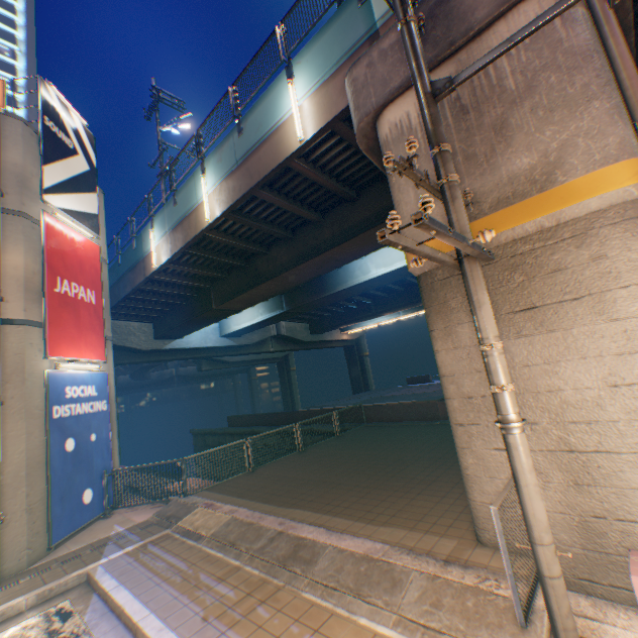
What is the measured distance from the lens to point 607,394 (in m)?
4.05

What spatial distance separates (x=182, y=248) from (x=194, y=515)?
393 inches

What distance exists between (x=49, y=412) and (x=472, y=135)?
451 inches

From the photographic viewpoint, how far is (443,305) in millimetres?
5444

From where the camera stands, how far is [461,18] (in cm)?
516

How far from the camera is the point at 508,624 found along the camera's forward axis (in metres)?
3.57

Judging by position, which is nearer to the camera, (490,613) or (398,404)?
(490,613)

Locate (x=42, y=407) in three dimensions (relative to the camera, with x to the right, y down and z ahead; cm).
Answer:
(-717, 229, 840)

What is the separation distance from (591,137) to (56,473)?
506 inches

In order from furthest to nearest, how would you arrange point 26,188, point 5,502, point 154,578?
point 26,188 → point 5,502 → point 154,578

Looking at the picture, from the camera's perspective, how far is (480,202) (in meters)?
5.02

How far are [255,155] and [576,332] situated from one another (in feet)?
31.6

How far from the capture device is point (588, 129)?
164 inches

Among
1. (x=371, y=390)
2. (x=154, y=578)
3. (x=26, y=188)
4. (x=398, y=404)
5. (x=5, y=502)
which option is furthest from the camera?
(x=371, y=390)

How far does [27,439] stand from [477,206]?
1097 centimetres

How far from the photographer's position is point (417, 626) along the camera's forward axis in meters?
3.88

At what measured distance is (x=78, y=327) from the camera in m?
10.1

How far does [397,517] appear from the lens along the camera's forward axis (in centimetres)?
638

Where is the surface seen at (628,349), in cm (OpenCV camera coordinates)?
(376, 37, 392)

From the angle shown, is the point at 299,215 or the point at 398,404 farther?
the point at 398,404

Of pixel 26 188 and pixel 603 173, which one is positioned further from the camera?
pixel 26 188

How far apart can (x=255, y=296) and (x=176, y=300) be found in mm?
6513

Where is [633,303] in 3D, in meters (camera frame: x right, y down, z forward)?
(3.80, -0.19, 3.90)
